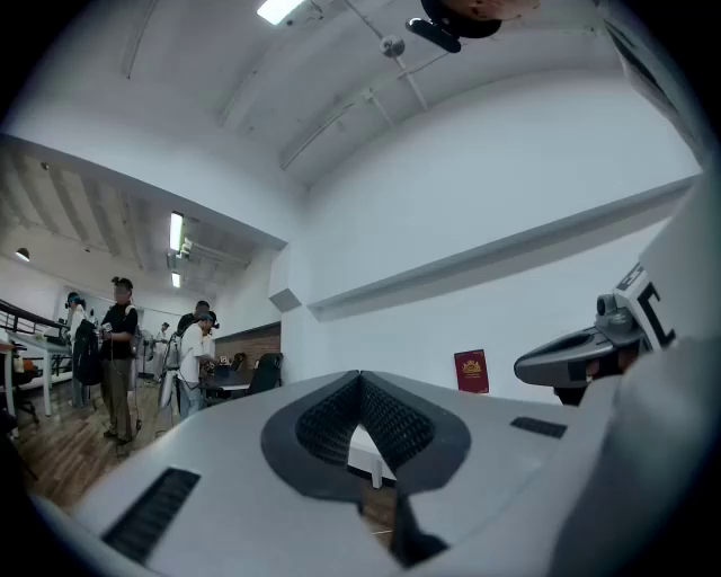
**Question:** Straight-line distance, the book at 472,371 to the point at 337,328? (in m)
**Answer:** ~1.057 metres

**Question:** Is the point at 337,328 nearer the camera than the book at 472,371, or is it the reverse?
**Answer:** the book at 472,371

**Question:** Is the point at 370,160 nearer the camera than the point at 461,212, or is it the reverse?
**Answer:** the point at 461,212

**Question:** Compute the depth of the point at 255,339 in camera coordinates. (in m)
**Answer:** ~2.465 metres

